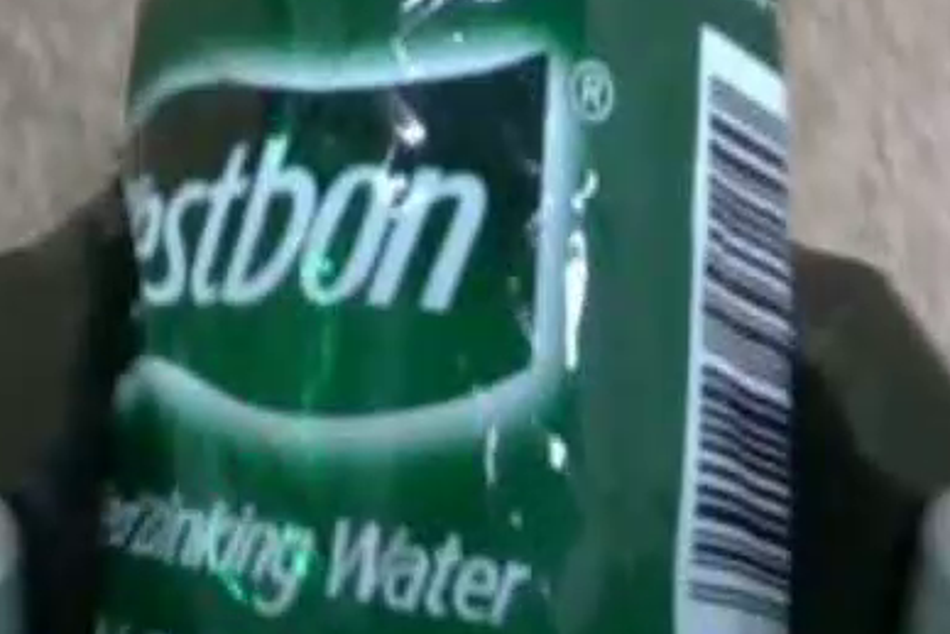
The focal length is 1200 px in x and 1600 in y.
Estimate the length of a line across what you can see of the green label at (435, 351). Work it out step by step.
Real size ~ 5.2 cm
Edge pixels: (138, 333), (786, 373)
Apparent size = sqrt((786 - 138)**2 + (373 - 333)**2) = 649 px
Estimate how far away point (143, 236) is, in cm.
10.0
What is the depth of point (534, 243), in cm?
8.5
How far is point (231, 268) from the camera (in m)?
0.091
